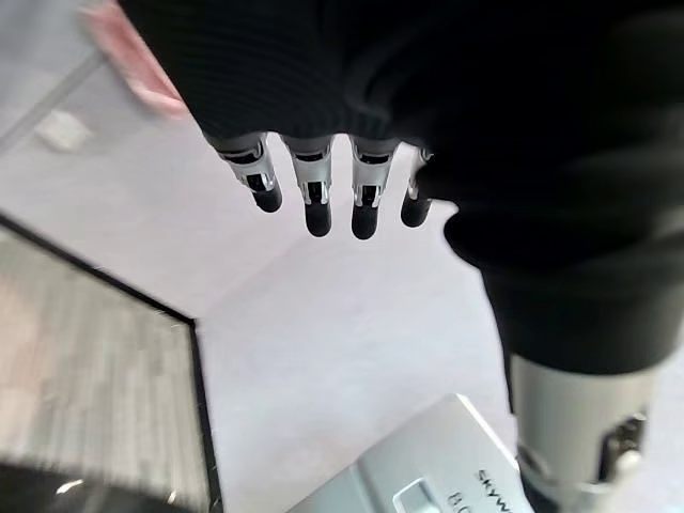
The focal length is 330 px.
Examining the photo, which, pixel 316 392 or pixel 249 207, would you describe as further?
pixel 249 207

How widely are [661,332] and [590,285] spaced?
0.016 meters

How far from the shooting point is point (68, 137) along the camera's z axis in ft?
2.618

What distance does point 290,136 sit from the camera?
3.23 inches

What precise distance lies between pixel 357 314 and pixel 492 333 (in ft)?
1.198

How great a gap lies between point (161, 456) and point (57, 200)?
2.345 feet

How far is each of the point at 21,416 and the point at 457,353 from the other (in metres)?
0.936

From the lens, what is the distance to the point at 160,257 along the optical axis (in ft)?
3.555

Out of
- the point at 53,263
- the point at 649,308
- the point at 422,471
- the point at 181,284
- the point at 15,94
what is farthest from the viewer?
the point at 181,284

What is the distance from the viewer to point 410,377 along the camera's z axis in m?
0.835

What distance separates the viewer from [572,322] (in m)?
0.059

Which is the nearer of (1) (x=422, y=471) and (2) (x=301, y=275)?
(1) (x=422, y=471)

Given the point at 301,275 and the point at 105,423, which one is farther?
the point at 301,275

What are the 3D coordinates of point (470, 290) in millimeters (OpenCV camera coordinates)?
(337, 41, 921)

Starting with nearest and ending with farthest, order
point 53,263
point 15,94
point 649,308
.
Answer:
point 649,308
point 15,94
point 53,263

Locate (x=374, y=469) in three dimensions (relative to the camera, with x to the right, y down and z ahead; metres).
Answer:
(0.024, 0.179, 0.308)

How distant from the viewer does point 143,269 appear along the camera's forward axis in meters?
1.081

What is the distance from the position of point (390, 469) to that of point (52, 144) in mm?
1010

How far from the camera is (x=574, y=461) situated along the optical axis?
75 mm

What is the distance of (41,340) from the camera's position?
78.0cm

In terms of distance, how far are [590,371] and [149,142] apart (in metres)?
1.063

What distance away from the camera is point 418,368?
0.842m

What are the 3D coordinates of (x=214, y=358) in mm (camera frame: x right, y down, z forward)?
(-421, 261, 1052)
